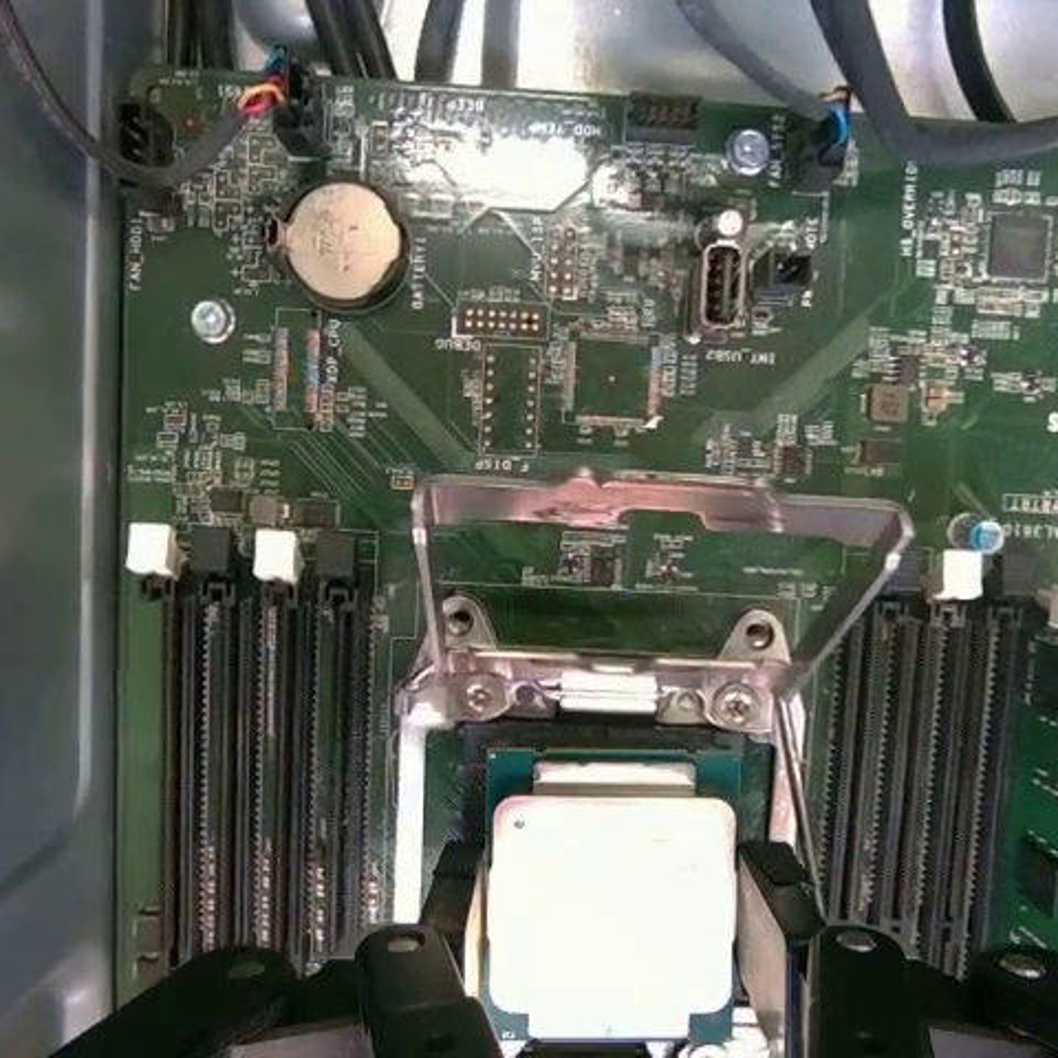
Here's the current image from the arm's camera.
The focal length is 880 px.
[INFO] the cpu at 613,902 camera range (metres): 0.15
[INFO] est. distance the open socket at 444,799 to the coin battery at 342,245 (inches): 4
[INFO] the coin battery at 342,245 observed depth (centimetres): 15
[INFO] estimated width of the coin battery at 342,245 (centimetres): 2
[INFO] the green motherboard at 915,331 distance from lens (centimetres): 16
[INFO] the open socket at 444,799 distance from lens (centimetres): 16
